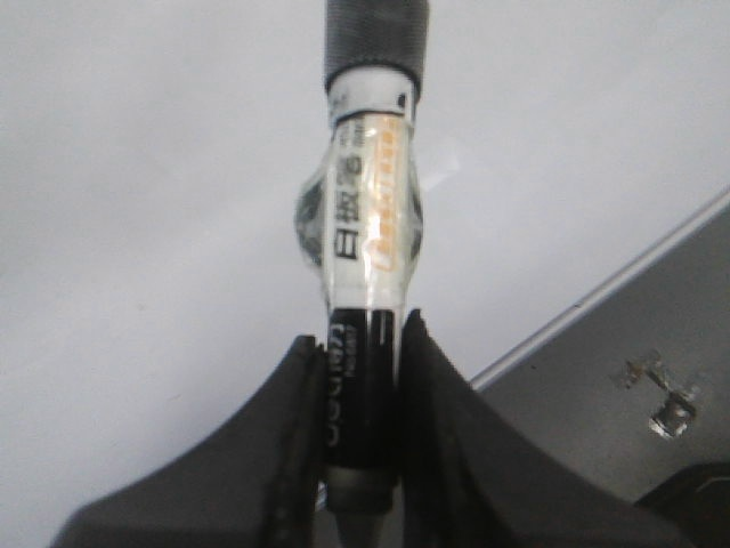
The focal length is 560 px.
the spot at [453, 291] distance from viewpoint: 0.387 m
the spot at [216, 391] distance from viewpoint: 0.349 m
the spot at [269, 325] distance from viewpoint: 0.341 m
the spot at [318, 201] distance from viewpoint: 0.119 m
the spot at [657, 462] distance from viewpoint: 1.027 m
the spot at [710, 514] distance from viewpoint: 0.849 m
